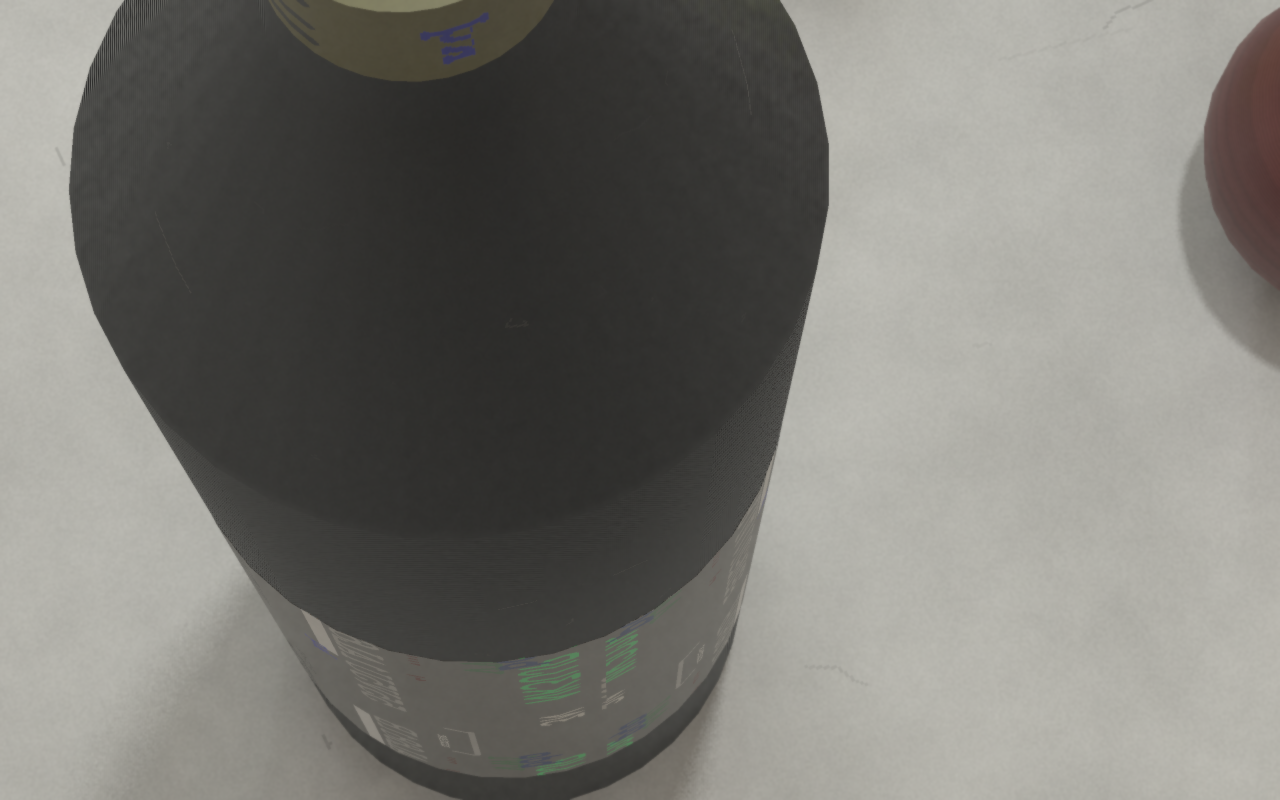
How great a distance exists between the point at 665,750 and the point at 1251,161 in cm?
15.8

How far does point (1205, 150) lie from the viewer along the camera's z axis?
0.54 meters

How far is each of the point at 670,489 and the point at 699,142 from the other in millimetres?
48

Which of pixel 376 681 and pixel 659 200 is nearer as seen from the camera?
pixel 659 200

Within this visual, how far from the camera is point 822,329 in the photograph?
1.836 feet

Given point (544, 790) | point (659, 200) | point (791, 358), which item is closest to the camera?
point (659, 200)

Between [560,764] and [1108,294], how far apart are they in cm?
15.8

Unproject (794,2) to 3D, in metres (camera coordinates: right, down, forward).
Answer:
(0.032, -0.083, 0.579)

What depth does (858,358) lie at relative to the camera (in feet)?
1.83

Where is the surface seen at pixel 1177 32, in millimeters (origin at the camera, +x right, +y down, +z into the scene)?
(112, -77, 578)

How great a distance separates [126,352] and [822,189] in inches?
3.20

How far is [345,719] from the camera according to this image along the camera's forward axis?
19.96 inches

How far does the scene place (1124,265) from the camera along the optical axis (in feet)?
1.85

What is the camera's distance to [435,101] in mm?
261

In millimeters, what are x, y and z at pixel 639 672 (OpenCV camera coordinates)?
(0, 42, 429)

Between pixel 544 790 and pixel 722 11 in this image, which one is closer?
pixel 722 11

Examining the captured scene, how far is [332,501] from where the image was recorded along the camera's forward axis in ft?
1.01

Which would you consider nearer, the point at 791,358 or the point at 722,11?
the point at 722,11

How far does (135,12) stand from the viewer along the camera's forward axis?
31.4 centimetres

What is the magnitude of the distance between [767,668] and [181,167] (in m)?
0.27

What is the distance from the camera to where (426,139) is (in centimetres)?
26.7

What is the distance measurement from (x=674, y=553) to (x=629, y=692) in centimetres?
8.6

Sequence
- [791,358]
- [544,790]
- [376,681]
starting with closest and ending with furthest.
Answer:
[791,358] → [376,681] → [544,790]
